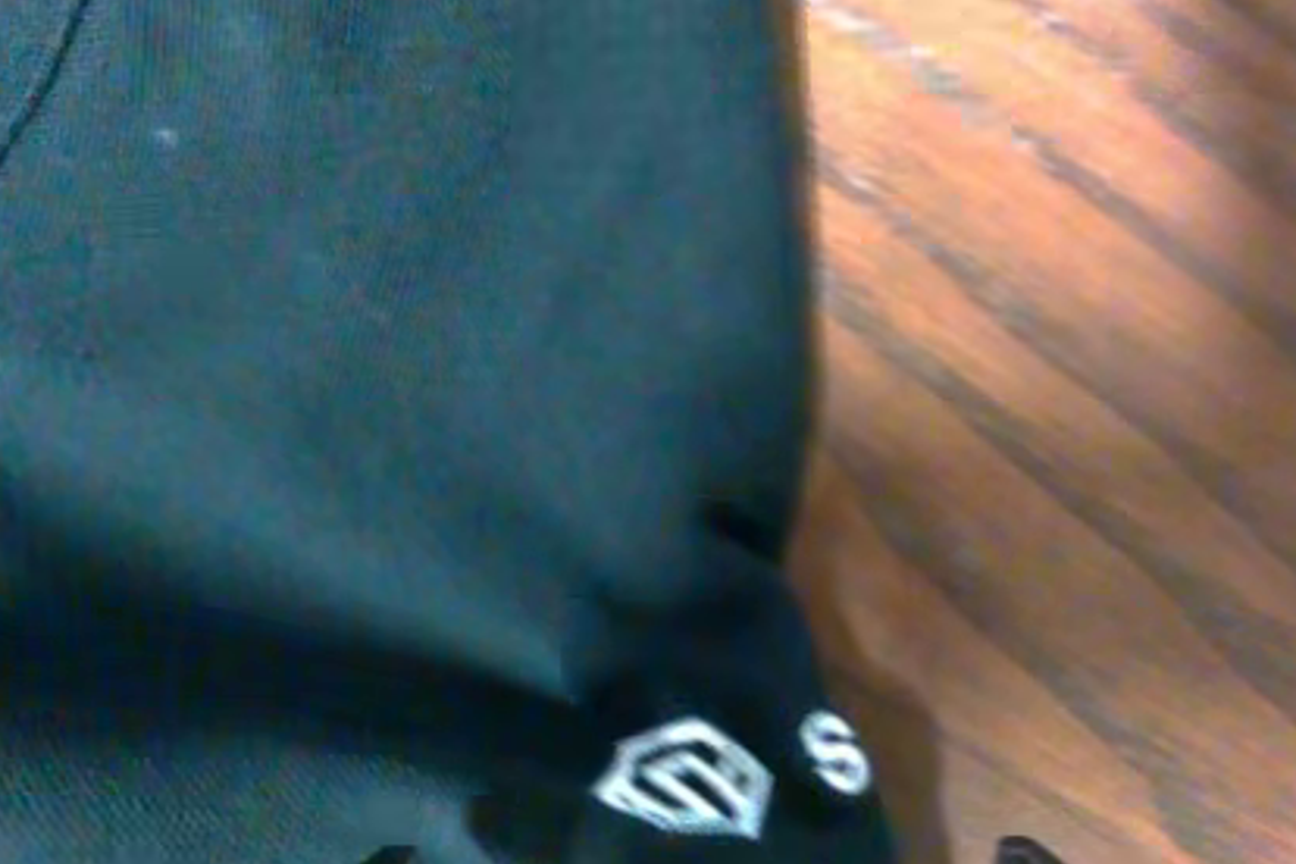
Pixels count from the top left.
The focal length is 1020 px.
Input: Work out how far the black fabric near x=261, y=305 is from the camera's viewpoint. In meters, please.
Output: approx. 0.122 m
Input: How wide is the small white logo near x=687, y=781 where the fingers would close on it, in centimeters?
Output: approx. 1.3 cm
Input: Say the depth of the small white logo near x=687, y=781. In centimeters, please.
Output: approx. 11.6 cm
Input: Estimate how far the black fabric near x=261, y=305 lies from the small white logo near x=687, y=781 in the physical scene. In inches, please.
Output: approx. 3.0 in
